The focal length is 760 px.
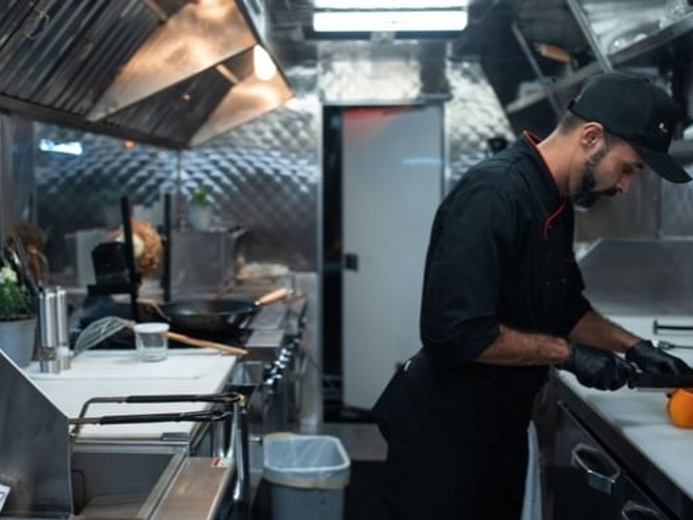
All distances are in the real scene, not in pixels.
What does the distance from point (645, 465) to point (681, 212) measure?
6.47 feet

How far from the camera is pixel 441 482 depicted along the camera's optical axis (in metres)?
1.78

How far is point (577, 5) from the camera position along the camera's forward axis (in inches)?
110

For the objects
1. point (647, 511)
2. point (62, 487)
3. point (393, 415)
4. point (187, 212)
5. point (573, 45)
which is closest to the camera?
point (62, 487)

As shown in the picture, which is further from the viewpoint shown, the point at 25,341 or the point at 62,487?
the point at 25,341

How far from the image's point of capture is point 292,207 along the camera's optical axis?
458 centimetres

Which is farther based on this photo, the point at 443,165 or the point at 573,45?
the point at 443,165

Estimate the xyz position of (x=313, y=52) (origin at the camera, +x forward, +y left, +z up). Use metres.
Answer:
(4.36, 0.19, 1.19)

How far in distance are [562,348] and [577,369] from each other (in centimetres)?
6

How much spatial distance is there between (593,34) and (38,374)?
2169mm

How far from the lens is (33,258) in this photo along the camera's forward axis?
99.6 inches

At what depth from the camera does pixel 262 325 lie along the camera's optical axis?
9.70ft

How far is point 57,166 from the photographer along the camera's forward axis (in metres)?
3.04

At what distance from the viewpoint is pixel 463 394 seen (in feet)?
5.81

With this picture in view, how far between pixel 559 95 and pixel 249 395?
2.23 metres

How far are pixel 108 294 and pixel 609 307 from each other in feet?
6.76

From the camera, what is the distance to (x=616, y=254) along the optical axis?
3234 millimetres

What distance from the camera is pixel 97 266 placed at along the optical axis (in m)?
2.71

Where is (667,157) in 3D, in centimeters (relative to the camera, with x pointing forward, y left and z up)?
(172, -73, 23)

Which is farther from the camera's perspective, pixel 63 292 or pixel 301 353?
pixel 301 353

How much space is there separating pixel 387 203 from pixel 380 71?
0.80 meters

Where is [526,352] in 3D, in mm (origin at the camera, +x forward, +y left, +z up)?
(1666, -398, -203)

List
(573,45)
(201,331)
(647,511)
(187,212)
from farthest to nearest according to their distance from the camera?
(187,212) > (573,45) > (201,331) > (647,511)
